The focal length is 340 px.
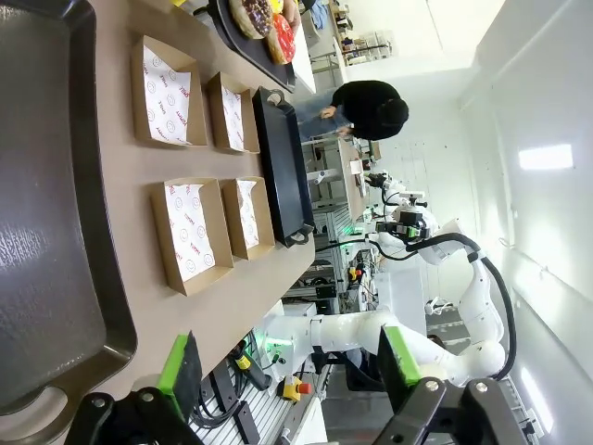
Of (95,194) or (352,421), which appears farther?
(352,421)

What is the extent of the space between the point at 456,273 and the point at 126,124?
4161 mm

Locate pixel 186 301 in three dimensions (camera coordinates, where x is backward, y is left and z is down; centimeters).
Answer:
(-43.3, 14.9, 10.2)

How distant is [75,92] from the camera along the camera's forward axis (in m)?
0.27

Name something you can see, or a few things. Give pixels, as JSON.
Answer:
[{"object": "red donut", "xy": [282, 39]}]

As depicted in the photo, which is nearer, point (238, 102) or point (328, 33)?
point (238, 102)

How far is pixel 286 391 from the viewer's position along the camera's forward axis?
102.0cm

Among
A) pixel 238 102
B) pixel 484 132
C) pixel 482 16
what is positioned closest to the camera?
pixel 238 102

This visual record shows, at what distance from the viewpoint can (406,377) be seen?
96mm

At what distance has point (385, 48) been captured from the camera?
12.532ft

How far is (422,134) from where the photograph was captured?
4.19 metres

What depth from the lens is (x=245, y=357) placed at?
0.79 m

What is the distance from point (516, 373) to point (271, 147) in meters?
3.86

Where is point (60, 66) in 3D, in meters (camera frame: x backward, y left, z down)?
(-0.253, 0.240, -0.164)

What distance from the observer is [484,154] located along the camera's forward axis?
3.72 m

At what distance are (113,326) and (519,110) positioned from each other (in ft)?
11.77

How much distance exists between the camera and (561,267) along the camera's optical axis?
7.276 feet

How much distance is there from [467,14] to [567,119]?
2.02 meters
